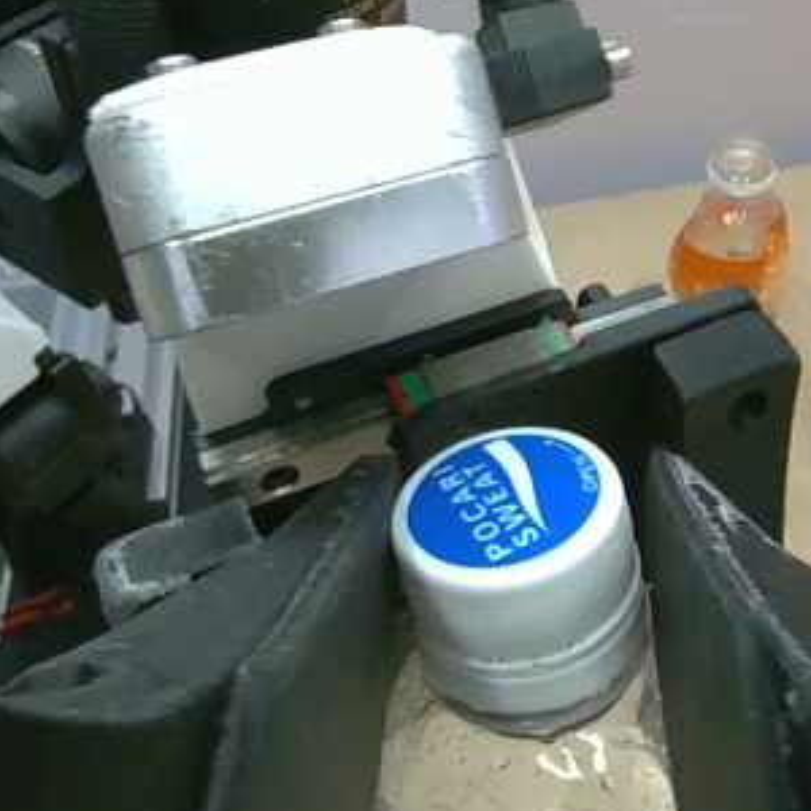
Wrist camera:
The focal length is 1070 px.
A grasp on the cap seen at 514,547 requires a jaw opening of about 2.7 cm.
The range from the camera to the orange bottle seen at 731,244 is 48.9 cm.
